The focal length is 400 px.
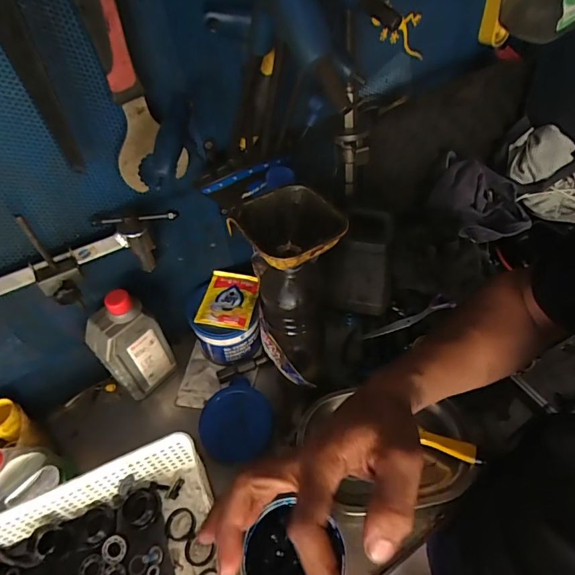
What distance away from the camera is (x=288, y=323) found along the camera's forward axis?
0.457 metres

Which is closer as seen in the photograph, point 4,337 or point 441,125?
point 4,337

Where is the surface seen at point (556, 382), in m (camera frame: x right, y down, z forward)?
(0.386, 0.135, 0.584)

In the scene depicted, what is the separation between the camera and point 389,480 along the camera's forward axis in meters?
0.251

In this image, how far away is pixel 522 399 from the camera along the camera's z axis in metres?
0.569

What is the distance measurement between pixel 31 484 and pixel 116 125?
418 mm

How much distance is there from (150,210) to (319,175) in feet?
0.773

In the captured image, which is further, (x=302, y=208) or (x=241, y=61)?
(x=302, y=208)

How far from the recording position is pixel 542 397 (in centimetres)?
55.5

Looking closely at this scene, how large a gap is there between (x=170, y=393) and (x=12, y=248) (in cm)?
30.6

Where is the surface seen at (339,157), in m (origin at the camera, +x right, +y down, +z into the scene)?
(0.072, -0.180, 0.553)

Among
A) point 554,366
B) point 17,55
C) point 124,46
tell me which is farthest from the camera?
point 554,366

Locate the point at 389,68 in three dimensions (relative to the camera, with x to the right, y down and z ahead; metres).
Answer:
(0.151, -0.325, 0.584)

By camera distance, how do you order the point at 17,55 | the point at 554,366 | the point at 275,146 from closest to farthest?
the point at 17,55 < the point at 275,146 < the point at 554,366

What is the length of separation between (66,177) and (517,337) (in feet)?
1.588

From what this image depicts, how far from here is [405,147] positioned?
1.926ft

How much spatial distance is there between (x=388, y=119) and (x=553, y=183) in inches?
13.76

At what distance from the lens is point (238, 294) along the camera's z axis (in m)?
0.609

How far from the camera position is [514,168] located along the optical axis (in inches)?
27.06

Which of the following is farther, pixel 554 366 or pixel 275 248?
pixel 554 366

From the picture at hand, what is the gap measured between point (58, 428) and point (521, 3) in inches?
28.99

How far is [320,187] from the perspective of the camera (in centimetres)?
59.1

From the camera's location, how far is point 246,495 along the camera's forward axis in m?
0.271
